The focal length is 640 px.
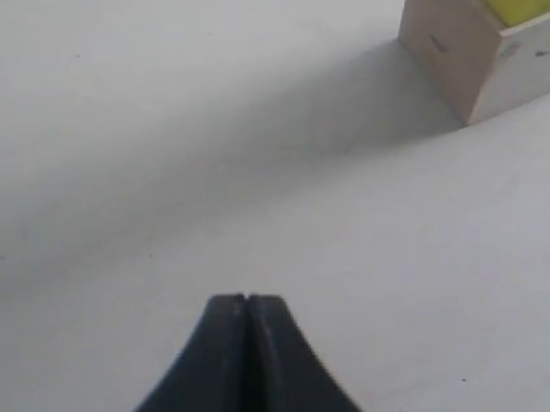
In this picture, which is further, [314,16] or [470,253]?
[314,16]

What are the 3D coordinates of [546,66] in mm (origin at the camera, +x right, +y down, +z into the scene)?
(149, -77, 362)

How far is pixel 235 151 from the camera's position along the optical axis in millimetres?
383

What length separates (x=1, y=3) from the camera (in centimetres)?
44.6

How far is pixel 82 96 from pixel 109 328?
0.156m

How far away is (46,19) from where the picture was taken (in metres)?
0.438

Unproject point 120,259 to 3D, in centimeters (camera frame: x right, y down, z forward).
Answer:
(-8.5, 2.9, 35.4)

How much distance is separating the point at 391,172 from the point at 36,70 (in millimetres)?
239

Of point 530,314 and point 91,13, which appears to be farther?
point 91,13

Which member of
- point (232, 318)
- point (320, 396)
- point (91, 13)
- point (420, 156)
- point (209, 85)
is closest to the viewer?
point (320, 396)

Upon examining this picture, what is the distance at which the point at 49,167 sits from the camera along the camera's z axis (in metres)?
0.382

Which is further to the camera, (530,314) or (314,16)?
(314,16)

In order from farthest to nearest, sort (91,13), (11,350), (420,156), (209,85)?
(91,13)
(209,85)
(420,156)
(11,350)

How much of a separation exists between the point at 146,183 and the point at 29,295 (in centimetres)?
8.8

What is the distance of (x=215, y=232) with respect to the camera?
35.9 centimetres

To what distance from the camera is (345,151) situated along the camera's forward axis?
38.0 centimetres

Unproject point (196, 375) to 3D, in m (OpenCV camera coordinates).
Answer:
(-0.011, 0.023, 0.088)

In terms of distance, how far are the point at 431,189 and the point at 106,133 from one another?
0.196 meters

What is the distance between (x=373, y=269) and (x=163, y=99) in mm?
168

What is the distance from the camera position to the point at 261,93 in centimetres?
40.2

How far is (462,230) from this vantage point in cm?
35.5

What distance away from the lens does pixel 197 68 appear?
41.3 centimetres

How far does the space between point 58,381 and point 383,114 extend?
0.234m
